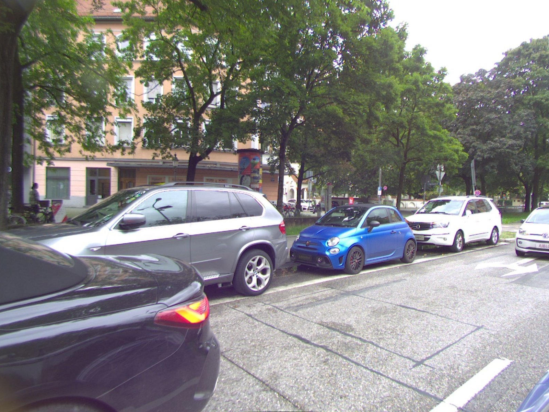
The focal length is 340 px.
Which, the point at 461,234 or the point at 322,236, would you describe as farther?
the point at 461,234

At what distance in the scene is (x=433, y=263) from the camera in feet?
27.6

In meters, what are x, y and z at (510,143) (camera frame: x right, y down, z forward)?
(19.15, -4.90, 27.07)

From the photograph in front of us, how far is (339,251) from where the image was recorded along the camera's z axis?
23.0 ft

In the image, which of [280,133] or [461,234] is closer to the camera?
[461,234]

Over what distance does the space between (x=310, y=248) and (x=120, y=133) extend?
27.0 metres

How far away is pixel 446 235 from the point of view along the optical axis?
1044 cm

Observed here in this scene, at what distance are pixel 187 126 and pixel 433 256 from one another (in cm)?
1504

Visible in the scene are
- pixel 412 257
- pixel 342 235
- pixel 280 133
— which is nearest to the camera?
pixel 342 235

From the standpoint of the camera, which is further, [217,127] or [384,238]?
[217,127]

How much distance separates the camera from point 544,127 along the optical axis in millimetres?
29554

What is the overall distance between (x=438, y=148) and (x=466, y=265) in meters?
12.1

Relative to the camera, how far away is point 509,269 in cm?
760

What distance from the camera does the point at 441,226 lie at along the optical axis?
10493 millimetres

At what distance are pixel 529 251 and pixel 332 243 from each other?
6.67 metres

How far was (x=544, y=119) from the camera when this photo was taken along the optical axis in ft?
93.2

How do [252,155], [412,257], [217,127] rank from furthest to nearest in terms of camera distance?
[252,155], [217,127], [412,257]

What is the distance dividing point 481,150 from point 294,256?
27.2m

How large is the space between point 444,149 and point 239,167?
12281 mm

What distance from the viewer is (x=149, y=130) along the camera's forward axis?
20.0 m

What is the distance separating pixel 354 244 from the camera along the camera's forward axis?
7191mm

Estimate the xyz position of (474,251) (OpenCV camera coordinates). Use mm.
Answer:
(6295, 1377, 10562)

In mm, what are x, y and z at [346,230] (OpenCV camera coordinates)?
(1539, 503, 7249)
